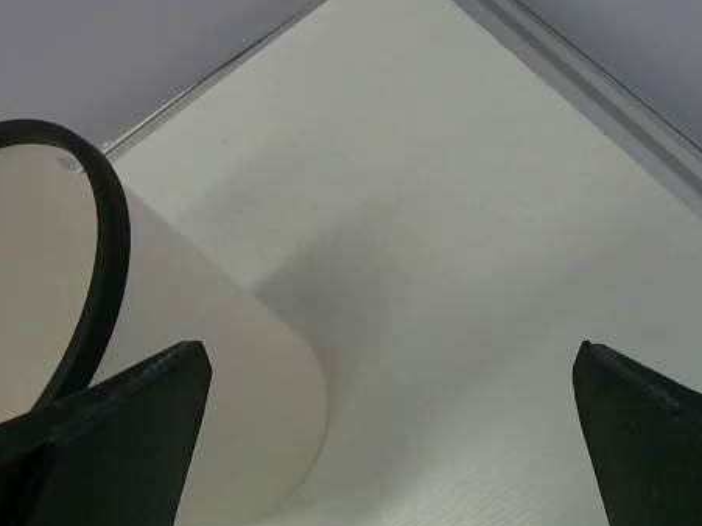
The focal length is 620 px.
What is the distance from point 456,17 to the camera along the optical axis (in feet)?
1.835

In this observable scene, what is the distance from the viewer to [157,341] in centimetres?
26.2

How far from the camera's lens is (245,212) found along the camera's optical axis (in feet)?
1.828

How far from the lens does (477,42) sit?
538 millimetres

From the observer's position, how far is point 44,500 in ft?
0.279

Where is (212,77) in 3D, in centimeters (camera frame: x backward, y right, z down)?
(-67.0, -14.8, -20.0)

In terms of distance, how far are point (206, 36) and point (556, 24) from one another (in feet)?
1.159

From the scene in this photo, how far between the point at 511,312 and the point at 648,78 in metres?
0.223

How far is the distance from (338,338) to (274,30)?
38.0 centimetres

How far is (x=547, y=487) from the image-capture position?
1.211 feet

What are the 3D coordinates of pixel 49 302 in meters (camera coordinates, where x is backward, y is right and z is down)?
(-0.372, -0.178, 0.024)

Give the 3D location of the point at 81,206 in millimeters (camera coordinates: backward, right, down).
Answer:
(-333, -143, -30)

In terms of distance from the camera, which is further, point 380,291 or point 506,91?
point 506,91

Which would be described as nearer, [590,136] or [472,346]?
[472,346]

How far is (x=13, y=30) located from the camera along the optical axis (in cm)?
56.1

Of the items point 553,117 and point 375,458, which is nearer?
point 375,458

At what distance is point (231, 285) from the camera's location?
1.222 ft

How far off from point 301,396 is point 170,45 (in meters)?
0.418

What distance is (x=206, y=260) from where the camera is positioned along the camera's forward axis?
0.357 m

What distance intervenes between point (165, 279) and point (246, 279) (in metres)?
0.248

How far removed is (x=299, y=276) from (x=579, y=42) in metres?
0.317

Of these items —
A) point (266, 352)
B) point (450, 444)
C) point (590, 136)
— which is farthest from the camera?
point (590, 136)

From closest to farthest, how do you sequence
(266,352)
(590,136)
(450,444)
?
(266,352), (450,444), (590,136)
